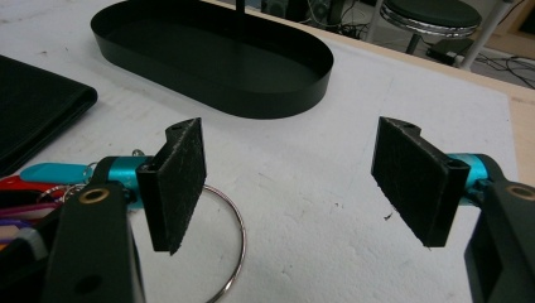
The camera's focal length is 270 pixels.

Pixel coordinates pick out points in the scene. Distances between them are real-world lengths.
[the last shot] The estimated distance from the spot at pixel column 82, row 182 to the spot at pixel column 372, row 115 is 0.25 meters.
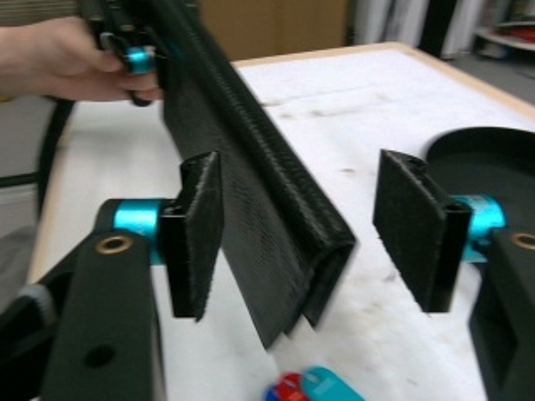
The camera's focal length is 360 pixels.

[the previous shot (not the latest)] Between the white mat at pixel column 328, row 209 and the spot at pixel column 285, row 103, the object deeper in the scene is the spot at pixel column 285, row 103.
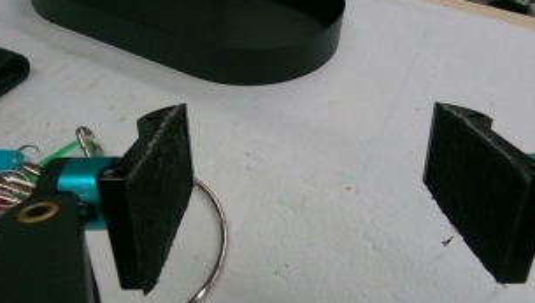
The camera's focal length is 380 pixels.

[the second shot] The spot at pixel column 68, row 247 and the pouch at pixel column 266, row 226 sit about 0.20 meters from each other.
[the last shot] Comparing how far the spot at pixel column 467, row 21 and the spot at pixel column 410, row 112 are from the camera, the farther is the spot at pixel column 467, row 21.
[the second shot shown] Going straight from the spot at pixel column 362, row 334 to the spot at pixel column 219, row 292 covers 0.09 meters.
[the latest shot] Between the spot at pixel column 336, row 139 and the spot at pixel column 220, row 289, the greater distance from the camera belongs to the spot at pixel column 336, row 139.
